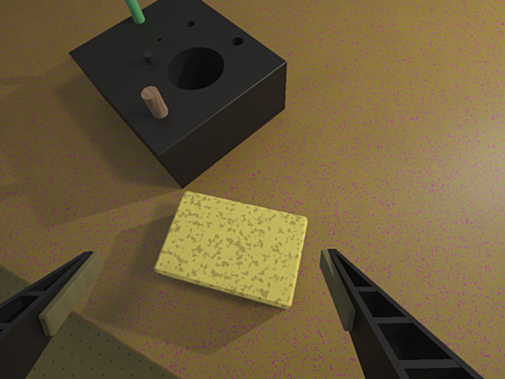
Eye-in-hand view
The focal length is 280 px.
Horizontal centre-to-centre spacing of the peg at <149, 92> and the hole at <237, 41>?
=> Approx. 0.096 m.
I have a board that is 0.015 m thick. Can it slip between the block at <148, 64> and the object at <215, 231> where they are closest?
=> Yes.
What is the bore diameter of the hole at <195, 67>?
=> Approx. 0.050 m.
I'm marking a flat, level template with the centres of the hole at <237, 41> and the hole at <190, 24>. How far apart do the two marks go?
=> Approx. 0.053 m.
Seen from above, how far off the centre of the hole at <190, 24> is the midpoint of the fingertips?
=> Approx. 0.235 m.
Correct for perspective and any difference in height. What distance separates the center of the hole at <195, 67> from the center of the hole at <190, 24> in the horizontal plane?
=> Approx. 0.057 m.
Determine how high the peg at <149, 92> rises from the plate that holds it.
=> Approx. 0.022 m.
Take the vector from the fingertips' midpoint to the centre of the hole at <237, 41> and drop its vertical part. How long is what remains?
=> Approx. 0.203 m.
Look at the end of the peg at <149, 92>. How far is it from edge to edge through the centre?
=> Approx. 0.012 m.
